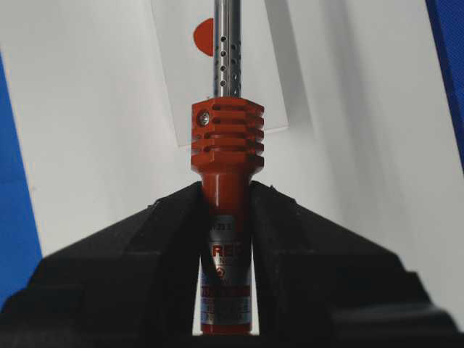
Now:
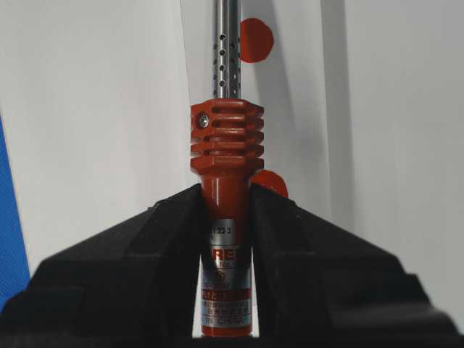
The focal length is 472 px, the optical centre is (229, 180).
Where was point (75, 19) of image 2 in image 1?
out of view
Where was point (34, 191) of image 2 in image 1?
[23, 77]
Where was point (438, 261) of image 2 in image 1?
[383, 102]
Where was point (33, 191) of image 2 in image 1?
[22, 77]
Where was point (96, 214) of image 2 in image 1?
[77, 92]
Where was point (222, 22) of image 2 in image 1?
moved
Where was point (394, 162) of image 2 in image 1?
[328, 18]
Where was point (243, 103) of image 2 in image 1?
moved
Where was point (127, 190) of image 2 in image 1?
[103, 67]
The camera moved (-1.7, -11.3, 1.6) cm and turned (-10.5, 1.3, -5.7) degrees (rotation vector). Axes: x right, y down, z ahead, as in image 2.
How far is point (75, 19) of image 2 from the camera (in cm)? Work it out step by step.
In image 1: out of view, so can't triangulate
Depth by eye ≈ 20.0 cm
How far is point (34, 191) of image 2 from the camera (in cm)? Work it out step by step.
In image 1: (23, 77)
Lens distortion: small
Without the rotation = (23, 77) rotated by (10.5, -1.3, 5.7) degrees = (13, -43)
Disparity in y = -43 - 191 = -234 px
Pixels from centre = -43 - 180 = -223 px
Depth = (focal length · move down - pixels from centre · move ahead) / disparity = (472 · (-11.3) - (-223) · 1.6) / (-234) = (-5333.6 - (-356.8)) / (-234) = -4976.8 / (-234) = 21.3 cm
